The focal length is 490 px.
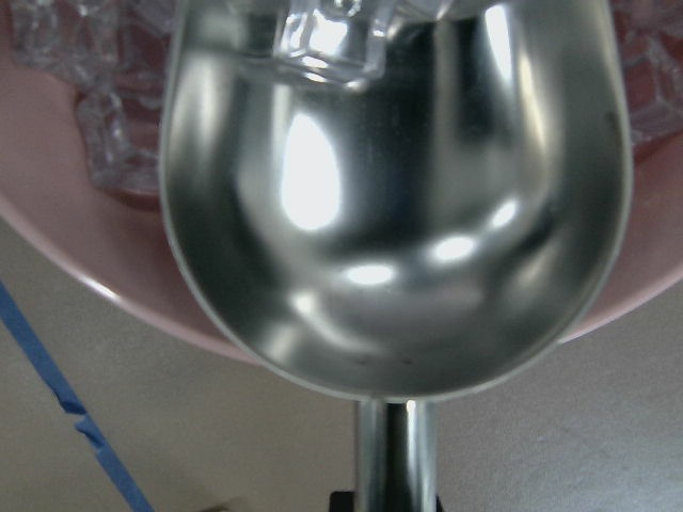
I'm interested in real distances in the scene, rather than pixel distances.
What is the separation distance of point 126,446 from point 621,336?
9.51 inches

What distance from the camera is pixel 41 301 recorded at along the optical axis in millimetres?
214

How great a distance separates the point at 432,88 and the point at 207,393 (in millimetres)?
178

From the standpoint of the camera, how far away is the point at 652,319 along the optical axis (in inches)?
8.88

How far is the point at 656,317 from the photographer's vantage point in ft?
0.739

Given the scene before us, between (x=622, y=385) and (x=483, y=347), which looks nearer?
(x=483, y=347)

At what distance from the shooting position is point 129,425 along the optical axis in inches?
9.32

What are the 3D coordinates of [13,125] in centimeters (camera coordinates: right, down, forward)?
(-7.4, -2.9, 11.1)

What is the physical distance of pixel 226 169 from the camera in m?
0.111

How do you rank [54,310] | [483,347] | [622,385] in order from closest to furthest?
[483,347], [54,310], [622,385]

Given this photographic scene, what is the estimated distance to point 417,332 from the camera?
0.355ft

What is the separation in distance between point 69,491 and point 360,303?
22.7cm

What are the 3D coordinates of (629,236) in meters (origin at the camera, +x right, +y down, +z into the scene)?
(0.071, -0.005, 0.123)

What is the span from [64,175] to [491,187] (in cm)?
10.2

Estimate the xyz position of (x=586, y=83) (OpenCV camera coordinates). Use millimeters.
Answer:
(55, -38, 111)

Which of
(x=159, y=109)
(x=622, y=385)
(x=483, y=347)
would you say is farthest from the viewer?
(x=622, y=385)

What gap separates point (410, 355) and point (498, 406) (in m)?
0.155

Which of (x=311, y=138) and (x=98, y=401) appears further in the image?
(x=98, y=401)

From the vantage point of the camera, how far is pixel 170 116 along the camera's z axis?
4.24 inches

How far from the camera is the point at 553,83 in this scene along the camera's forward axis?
0.113m

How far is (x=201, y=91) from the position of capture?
110 mm

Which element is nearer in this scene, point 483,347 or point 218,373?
point 483,347
